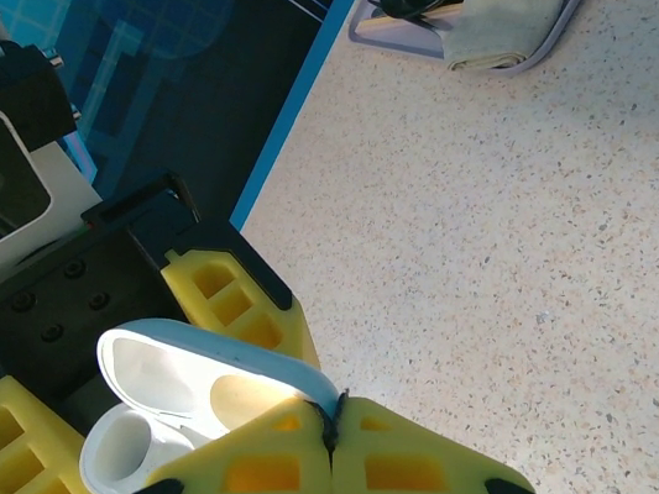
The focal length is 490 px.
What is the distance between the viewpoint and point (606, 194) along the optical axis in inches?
12.55

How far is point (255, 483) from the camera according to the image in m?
0.071

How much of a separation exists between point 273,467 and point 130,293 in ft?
0.346

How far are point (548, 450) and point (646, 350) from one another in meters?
0.085

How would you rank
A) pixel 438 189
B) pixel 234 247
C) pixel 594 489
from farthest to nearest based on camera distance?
pixel 438 189, pixel 594 489, pixel 234 247

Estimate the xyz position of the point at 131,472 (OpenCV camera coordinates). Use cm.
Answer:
(-4.6, 5.3, 11.2)

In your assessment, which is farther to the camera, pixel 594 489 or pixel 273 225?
pixel 273 225

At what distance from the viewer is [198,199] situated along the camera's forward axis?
741 millimetres

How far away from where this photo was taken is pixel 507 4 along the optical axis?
1.316 feet

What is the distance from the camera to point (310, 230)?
0.571m

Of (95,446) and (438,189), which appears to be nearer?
(95,446)

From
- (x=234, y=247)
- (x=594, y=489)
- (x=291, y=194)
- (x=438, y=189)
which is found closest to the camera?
(x=234, y=247)

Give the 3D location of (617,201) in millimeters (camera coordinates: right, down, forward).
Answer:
(186, -29, 312)

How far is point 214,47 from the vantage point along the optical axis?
0.663 m

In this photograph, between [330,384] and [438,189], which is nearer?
[330,384]

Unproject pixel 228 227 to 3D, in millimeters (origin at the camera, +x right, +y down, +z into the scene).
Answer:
(-32, -6, 151)

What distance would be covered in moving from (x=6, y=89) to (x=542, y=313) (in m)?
0.322

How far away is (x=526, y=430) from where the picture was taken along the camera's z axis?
0.316 metres

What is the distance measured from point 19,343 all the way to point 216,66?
611 mm

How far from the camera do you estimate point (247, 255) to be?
0.146 metres

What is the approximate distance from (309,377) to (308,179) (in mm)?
527

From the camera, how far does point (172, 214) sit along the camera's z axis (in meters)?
0.154

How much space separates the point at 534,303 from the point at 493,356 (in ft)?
0.158
